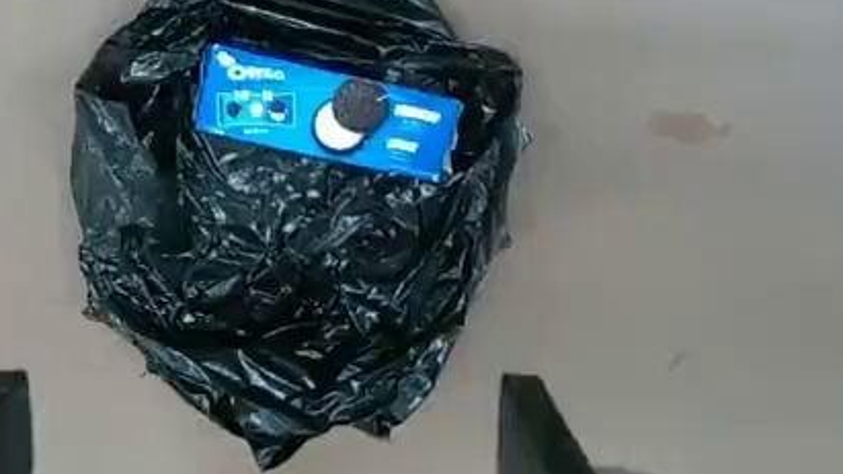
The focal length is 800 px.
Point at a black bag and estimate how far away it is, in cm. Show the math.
Pixel: (296, 290)
Endpoints: (123, 28), (459, 329)
Apparent size = √((459 − 123)² + (329 − 28)²) = 451 px
Real size ≈ 33.0 cm
Depth = focal length × real size ÷ apparent size = 800 × 33.0 ÷ 451 = 58.5 cm
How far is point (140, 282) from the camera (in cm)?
62.2
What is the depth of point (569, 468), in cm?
10.8
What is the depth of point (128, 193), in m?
0.56
